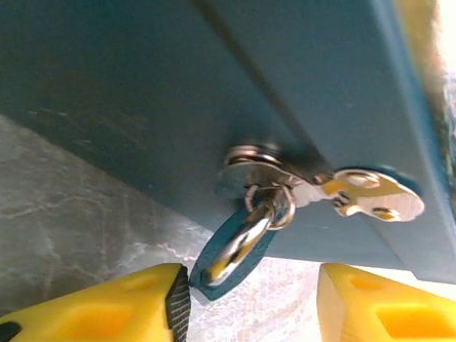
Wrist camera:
Prompt: is there a flat silvery key here
Write 1 for yes and 0 for no.
Response: 1

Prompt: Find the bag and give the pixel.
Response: not in view

